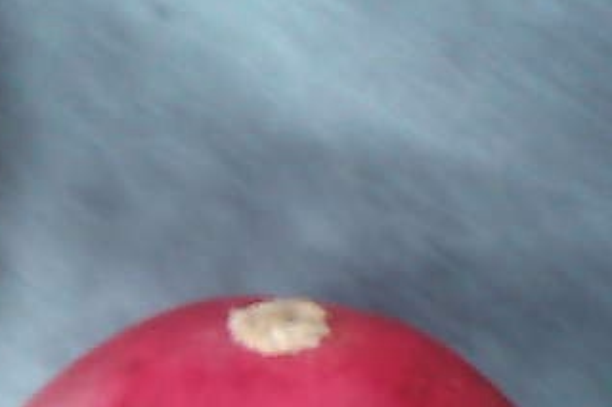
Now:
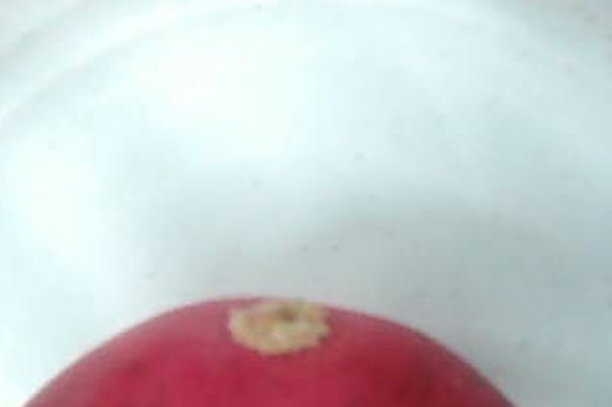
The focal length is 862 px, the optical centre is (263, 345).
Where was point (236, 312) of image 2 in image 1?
moved
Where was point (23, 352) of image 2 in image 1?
out of view
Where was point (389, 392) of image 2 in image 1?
moved
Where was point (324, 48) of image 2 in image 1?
out of view
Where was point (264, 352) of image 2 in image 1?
moved
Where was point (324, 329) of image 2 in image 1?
moved
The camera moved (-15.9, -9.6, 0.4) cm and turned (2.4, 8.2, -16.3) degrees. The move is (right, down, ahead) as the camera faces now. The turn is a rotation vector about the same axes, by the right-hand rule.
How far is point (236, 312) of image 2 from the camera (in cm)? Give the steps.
Same point in image 1: it moved, so can't triangulate
Depth by eye ~ 9.7 cm
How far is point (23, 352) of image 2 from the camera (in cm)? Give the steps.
Same point in image 1: out of view, so can't triangulate
Depth by eye ~ 15.6 cm
